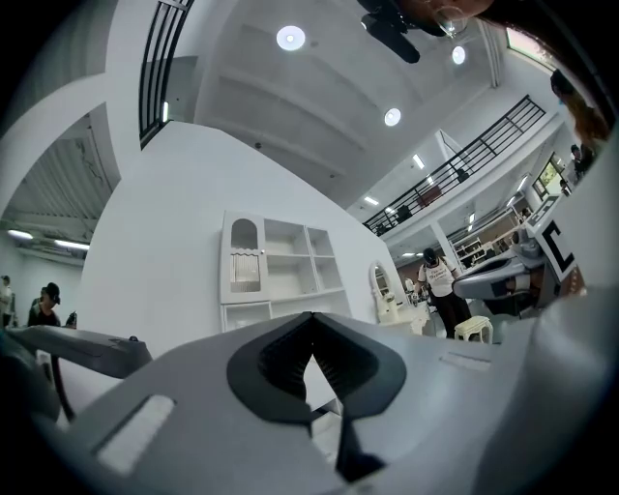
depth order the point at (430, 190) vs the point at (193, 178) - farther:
The point at (430, 190)
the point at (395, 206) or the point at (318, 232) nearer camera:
The point at (318, 232)
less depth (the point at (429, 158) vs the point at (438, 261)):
The point at (438, 261)
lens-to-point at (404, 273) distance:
21 feet
